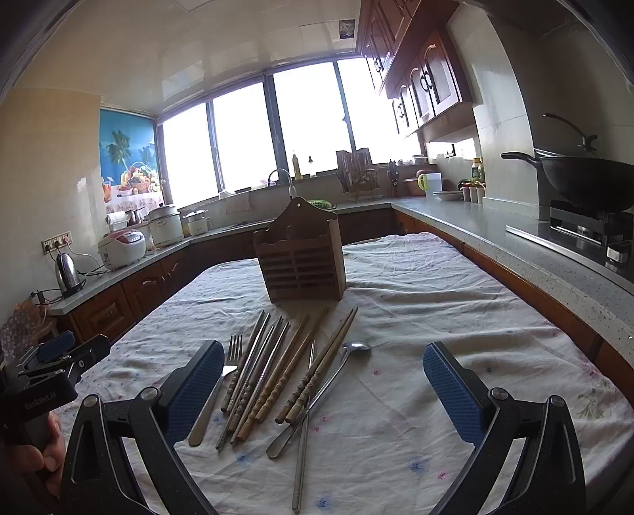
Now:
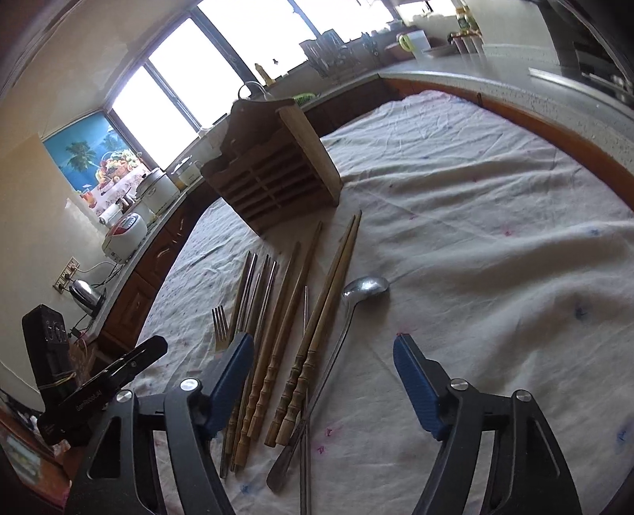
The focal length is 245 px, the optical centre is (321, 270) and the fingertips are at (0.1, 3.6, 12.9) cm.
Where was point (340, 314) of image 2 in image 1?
[337, 358]
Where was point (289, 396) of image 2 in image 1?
[298, 394]
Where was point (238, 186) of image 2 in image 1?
[275, 260]
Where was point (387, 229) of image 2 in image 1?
[374, 320]
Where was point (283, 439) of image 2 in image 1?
[292, 416]
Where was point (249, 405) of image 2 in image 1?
[259, 399]
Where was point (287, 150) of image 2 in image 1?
[323, 251]
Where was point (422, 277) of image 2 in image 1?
[393, 346]
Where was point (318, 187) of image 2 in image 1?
[333, 283]
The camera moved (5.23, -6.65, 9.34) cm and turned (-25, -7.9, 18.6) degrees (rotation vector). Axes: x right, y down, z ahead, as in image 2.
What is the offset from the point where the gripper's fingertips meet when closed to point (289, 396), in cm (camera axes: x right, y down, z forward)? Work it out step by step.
Same point in image 1: (298, 394)
Lens distortion: significant, but it mostly cancels in the depth
With the camera's turn undone = (298, 394) rotated by (25, 7.9, -18.6) degrees = (353, 275)
Disparity in y = 275 − 396 = -121 px
Pixels from centre = 275 − 270 = 5 px
Depth = (focal length × move down − pixels from centre × move ahead) ÷ disparity = (245 × (-6.65) − 5 × 9.34) ÷ (-121) = (-1629.25 − 46.7) ÷ (-121) = -1675.95 ÷ (-121) = 13.9 cm
Right of the camera ≈ -2.1 cm
Down from the camera ≈ 8.0 cm
Offset = (right, down, depth) − fingertips = (-2.1, 8.0, 13.9) − (0.1, 3.6, 12.9) = (-2.2, 4.4, 1.0) cm
Would closing now pinch that exact spot? no
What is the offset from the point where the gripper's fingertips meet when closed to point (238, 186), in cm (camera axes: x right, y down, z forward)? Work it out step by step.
Same point in image 1: (275, 260)
Lens distortion: too large to triangulate
Depth by eye ≈ 28.2 cm
Right of the camera ≈ -10.5 cm
Down from the camera ≈ -10.6 cm
Offset = (right, down, depth) − fingertips = (-10.5, -10.6, 28.2) − (0.1, 3.6, 12.9) = (-10.6, -14.2, 15.3) cm
Would closing now pinch that exact spot? no
